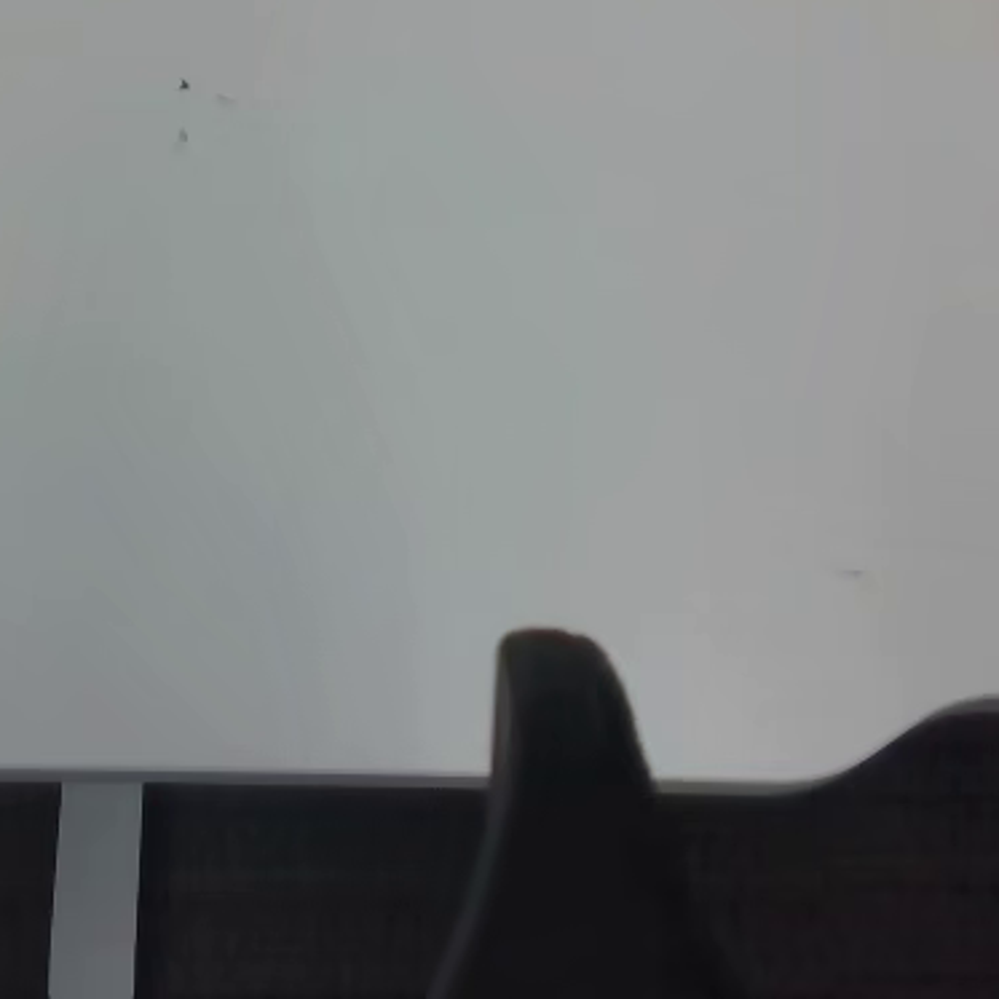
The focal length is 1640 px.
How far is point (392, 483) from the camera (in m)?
0.506
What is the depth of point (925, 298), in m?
0.532
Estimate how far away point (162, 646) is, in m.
0.483
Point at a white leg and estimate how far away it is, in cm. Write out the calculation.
Location: (97, 879)
Edges: (56, 889), (138, 893)
Apparent span = √((138 − 56)² + (893 − 889)²) = 82 px
True span ≈ 6.1 cm
Depth = focal length × true span / apparent span = 1640 × 6.1 / 82 = 122.0 cm
